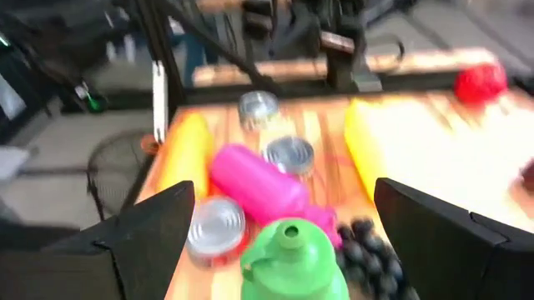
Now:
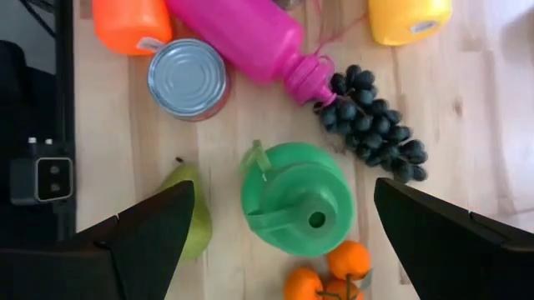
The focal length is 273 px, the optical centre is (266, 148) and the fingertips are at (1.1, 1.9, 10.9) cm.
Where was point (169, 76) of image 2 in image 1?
[200, 225]
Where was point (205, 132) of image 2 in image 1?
[221, 278]
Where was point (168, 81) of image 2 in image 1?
[198, 230]
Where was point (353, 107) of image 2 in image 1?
[359, 248]
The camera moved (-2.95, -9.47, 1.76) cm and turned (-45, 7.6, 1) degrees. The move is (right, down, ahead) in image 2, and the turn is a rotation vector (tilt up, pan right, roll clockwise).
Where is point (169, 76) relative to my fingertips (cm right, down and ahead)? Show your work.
In image 1: (200, 225)
Lens distortion: small
With the camera's turn undone = (200, 225) rotated by (45, -7.6, -1) degrees = (149, -5)
Parallax in y = -5 - 76 = -81 px
Pixels from centre = -5 - 148 = -153 px
Depth = (focal length * move down - pixels from centre * move ahead) / parallax = (273 * (-9.47) - (-153) * 1.76) / (-81) = (-2585.31 - (-269.28)) / (-81) = -2316.03 / (-81) = 28.6 cm
Right of the camera: about -10.2 cm
Down from the camera: about -7.7 cm
Offset = (right, down, depth) - fingertips = (-10.2, -7.7, 28.6) - (1.1, 1.9, 10.9) = (-11.3, -9.6, 17.7) cm
Between the fingers? no
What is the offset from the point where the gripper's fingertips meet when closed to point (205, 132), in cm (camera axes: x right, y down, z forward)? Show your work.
In image 1: (221, 278)
Lens distortion: small
With the camera's turn undone = (221, 278) rotated by (45, -7.6, -1) degrees = (184, 52)
Parallax in y = 52 - 132 = -80 px
Pixels from centre = 52 - 148 = -96 px
Depth = (focal length * move down - pixels from centre * move ahead) / parallax = (273 * (-9.47) - (-96) * 1.76) / (-80) = (-2585.31 - (-168.96)) / (-80) = -2416.35 / (-80) = 30.2 cm
Right of the camera = (x - centre x) * depth / focal length = (205 - 266) * 30.2 / 273 = -6.7 cm
Down from the camera = (y - centre y) * depth / focal length = (132 - 148) * 30.2 / 273 = -1.8 cm
Offset = (right, down, depth) - fingertips = (-6.7, -1.8, 30.2) - (1.1, 1.9, 10.9) = (-7.8, -3.7, 19.3) cm
Between the fingers? no
